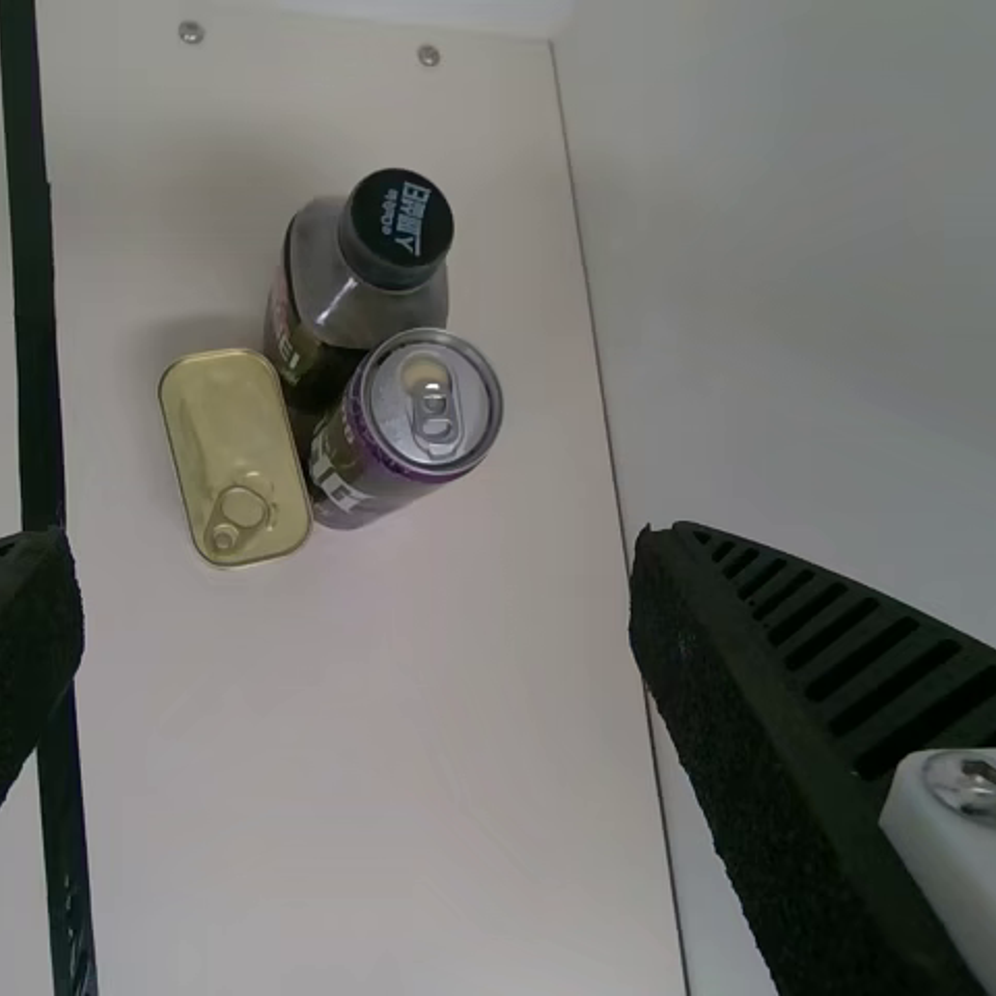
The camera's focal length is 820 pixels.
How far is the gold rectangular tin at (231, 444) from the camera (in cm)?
38.1
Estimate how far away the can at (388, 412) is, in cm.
29.2
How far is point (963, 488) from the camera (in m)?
0.285
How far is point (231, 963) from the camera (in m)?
0.381
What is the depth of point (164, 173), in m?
0.435
